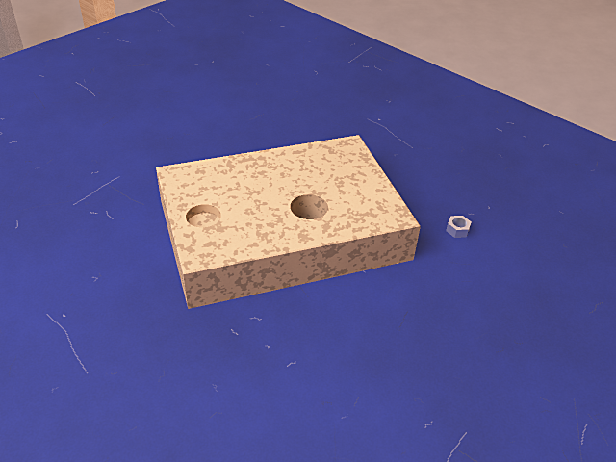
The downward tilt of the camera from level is 42 degrees.
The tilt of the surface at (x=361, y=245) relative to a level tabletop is 90 degrees.
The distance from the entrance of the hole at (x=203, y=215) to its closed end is 0.5 cm.
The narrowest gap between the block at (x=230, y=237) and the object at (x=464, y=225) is 2.2 cm.
